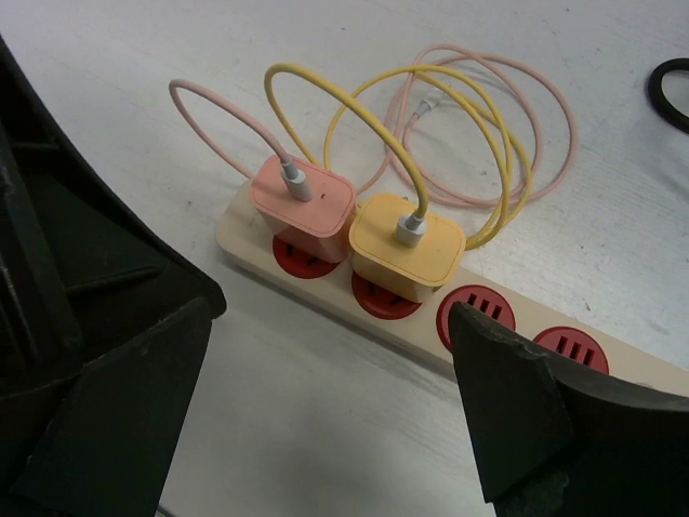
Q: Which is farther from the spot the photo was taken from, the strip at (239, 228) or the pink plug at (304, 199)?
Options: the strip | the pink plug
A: the strip
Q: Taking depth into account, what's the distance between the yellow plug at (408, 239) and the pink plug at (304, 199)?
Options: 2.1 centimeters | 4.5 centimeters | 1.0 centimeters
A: 4.5 centimeters
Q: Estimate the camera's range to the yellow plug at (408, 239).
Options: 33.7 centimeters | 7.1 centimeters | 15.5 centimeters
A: 15.5 centimeters
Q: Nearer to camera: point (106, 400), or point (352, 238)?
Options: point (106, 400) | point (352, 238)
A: point (106, 400)
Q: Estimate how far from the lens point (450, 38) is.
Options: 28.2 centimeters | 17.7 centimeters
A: 28.2 centimeters
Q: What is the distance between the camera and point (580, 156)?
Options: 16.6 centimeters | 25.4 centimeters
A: 25.4 centimeters
